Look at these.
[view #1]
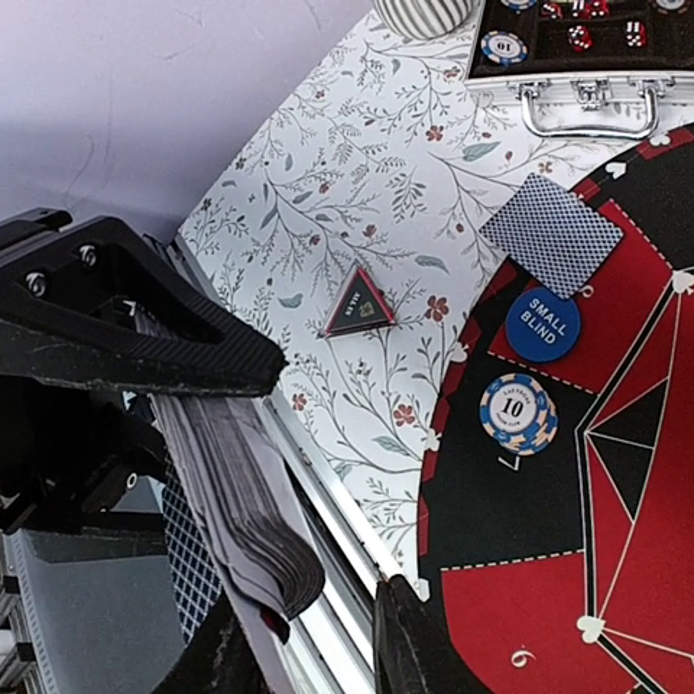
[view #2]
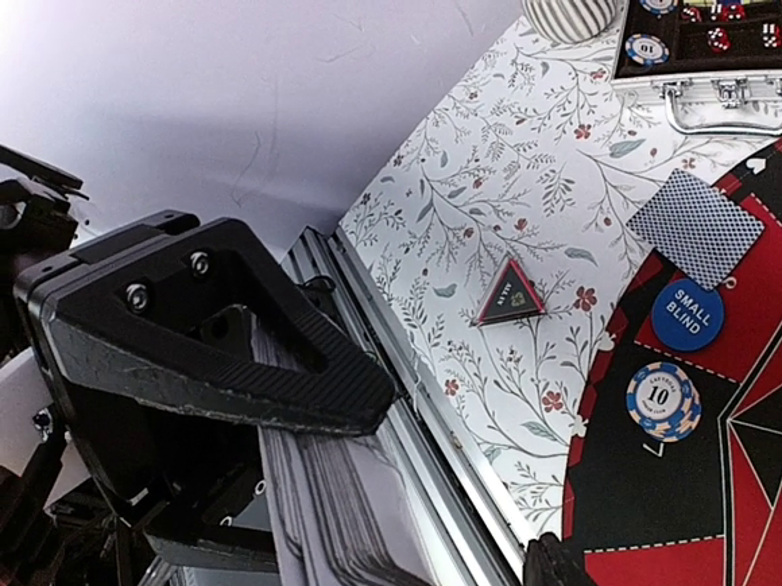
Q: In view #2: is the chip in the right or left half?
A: Right.
